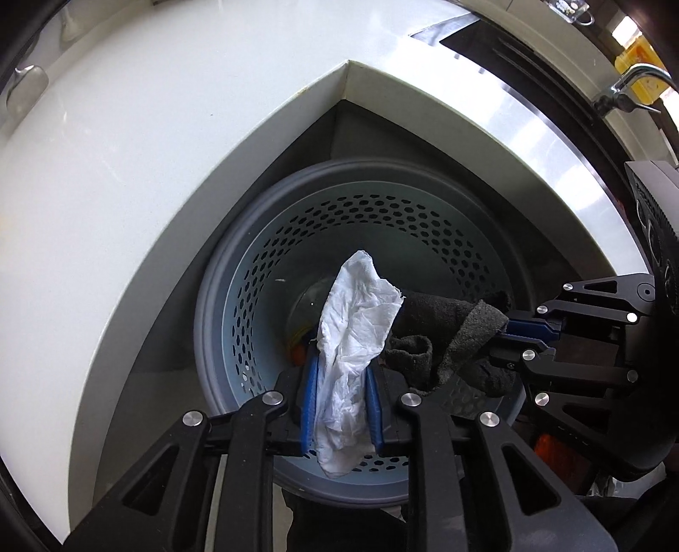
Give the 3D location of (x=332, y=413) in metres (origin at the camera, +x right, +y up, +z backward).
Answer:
(-0.003, -0.050, -0.091)

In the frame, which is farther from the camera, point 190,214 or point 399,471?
point 399,471

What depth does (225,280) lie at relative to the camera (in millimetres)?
156

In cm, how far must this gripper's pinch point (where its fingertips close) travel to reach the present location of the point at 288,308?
25.7

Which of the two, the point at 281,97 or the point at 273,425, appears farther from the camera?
the point at 281,97

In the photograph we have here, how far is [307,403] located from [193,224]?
0.296 ft

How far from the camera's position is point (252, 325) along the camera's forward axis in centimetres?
22.6

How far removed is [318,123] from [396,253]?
0.187 metres

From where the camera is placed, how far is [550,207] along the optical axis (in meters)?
0.131

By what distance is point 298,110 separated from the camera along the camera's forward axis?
11.9 cm

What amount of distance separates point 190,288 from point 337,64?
0.169 metres

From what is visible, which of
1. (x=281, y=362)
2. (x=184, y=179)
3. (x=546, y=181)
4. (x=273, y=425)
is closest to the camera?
(x=273, y=425)

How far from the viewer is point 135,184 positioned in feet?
0.287

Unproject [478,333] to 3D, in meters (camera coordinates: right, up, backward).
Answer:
(0.065, -0.023, -0.109)

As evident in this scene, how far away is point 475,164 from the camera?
0.483 ft

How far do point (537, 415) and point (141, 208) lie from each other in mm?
187

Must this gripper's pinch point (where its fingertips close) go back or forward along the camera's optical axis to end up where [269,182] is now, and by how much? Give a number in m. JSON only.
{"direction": "forward", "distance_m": 0.032}

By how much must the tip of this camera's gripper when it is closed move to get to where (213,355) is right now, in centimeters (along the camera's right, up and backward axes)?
(-7.8, -0.9, -1.3)

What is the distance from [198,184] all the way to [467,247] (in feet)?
0.732

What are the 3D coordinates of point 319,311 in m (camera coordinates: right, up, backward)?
(-0.030, -0.042, -0.390)

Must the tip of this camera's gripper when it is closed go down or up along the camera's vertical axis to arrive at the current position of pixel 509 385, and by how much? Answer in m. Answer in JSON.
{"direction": "down", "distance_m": 0.034}

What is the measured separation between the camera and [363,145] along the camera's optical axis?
18.7 cm

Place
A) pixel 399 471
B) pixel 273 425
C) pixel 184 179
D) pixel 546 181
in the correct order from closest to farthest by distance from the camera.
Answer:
pixel 273 425
pixel 184 179
pixel 546 181
pixel 399 471

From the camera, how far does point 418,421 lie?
0.066 metres

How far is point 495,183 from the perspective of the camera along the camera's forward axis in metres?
0.149

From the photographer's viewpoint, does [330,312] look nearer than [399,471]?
Yes

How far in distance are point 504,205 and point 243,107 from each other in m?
0.192
